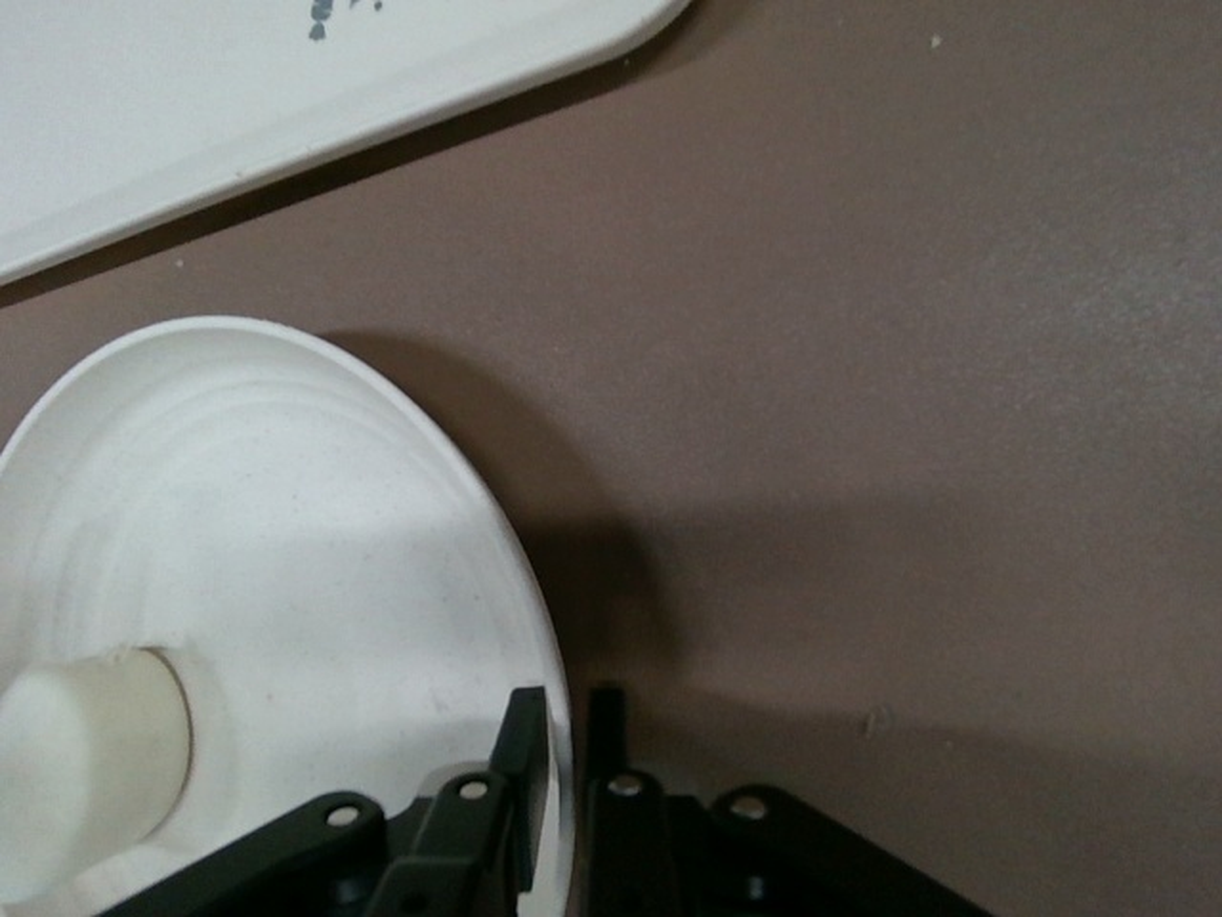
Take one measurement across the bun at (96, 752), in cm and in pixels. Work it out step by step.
Physical size ≈ 5.1 cm
Opposite edges: (96, 658), (96, 862)
Size in the image = 862 - 658 = 204 px
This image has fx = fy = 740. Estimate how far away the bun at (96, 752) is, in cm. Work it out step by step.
Distance from the camera = focal length × physical size / size in the image = 740 × 5.1 / 204 = 18.5 cm
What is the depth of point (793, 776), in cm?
15.2
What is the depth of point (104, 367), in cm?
18.9
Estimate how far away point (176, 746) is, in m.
0.205
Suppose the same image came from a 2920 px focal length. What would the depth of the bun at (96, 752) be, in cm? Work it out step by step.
Distance from the camera = focal length × physical size / size in the image = 2920 × 5.1 / 204 = 73.0 cm
